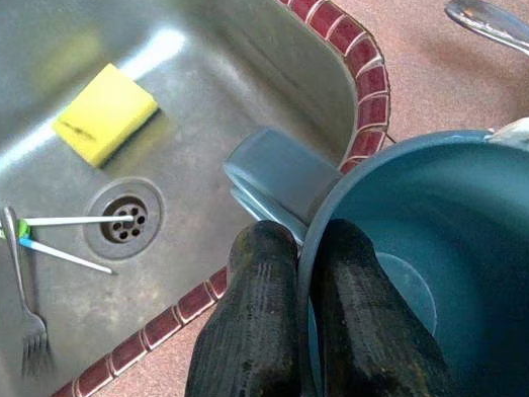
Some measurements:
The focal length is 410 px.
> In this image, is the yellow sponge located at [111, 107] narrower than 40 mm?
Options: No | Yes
No
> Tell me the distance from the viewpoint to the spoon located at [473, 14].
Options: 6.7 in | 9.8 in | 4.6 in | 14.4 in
6.7 in
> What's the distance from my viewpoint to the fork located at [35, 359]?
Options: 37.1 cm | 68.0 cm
37.1 cm
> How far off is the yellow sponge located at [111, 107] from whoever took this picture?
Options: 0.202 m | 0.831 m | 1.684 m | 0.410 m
0.410 m
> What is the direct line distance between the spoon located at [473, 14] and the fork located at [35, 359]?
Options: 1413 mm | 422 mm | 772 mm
422 mm
